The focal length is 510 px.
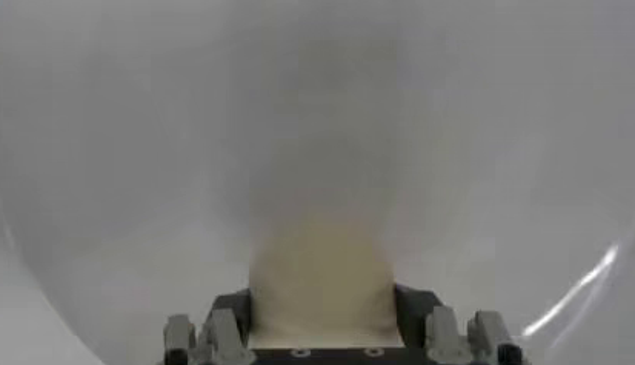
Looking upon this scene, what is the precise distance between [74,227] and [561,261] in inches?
9.72

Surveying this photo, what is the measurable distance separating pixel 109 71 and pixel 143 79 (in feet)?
0.048

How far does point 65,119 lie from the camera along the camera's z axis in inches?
8.66

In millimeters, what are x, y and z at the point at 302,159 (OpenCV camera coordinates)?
(-8, -11, 245)

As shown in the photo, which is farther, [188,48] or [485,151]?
[485,151]

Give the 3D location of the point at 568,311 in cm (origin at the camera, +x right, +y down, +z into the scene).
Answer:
(13.7, 7.1, 28.0)

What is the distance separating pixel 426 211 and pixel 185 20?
148 millimetres

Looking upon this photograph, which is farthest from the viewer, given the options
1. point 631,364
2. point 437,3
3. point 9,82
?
point 631,364

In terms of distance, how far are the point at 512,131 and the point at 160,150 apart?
0.174 m

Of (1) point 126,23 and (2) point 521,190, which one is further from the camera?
(2) point 521,190

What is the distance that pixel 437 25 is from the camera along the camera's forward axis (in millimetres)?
248

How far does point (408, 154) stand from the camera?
0.253 metres

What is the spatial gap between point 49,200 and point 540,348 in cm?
26.2

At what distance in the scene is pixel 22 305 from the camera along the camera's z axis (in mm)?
234

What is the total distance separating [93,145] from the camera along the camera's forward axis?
226mm

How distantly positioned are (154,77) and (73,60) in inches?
1.37

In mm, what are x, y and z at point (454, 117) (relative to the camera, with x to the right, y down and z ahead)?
(68, -32, 255)

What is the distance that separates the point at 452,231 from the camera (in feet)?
0.858

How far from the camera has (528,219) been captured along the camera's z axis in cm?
26.7

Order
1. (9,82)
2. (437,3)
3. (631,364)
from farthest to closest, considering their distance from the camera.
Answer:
(631,364) → (437,3) → (9,82)

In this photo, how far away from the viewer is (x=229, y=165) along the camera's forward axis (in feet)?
0.786

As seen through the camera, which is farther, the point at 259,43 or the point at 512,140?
the point at 512,140

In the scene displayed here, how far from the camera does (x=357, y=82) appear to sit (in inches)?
9.66
